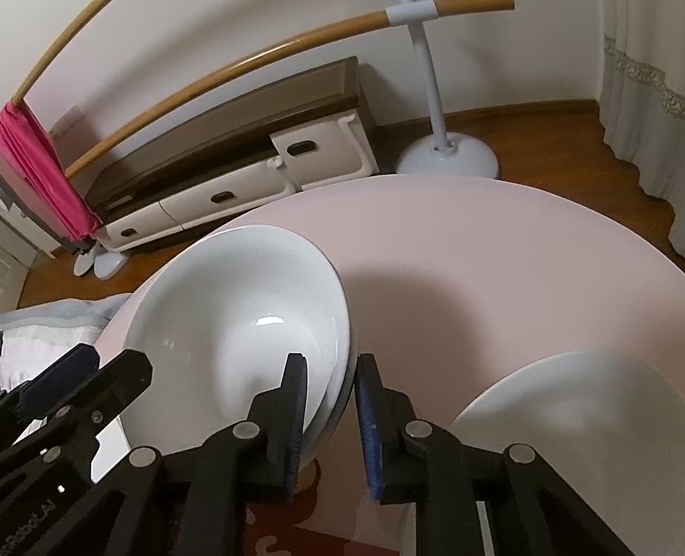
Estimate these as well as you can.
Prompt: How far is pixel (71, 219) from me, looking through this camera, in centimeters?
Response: 123.6 cm

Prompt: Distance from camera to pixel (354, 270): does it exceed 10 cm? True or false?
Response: true

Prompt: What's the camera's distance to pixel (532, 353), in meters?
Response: 0.152 m

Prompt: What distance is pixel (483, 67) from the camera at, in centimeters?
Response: 105.2 cm

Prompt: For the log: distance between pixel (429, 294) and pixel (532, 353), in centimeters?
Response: 6.8 cm

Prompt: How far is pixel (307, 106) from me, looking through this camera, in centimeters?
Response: 94.3 cm

